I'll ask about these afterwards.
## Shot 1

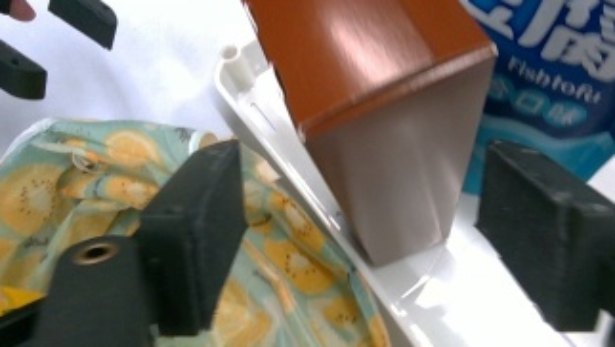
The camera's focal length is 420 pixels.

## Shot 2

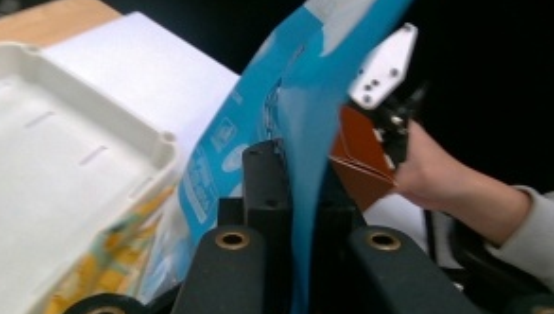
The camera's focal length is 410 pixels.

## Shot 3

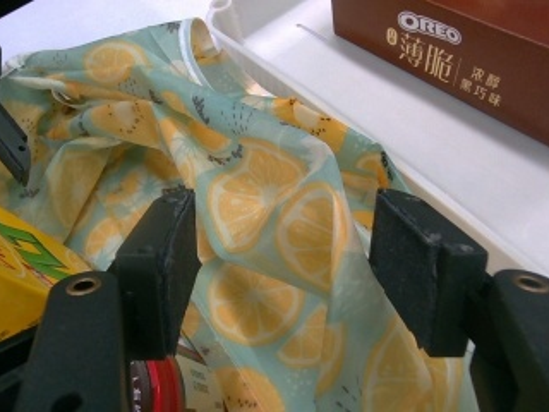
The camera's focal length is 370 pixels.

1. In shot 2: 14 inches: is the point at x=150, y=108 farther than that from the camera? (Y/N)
Y.
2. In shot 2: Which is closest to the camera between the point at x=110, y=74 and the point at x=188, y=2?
point at x=110, y=74
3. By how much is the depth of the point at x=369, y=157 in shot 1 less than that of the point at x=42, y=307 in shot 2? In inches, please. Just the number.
4.7
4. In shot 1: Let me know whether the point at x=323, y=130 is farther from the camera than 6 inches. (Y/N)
N.
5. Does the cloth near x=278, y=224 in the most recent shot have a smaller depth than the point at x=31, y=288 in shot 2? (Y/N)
Y.
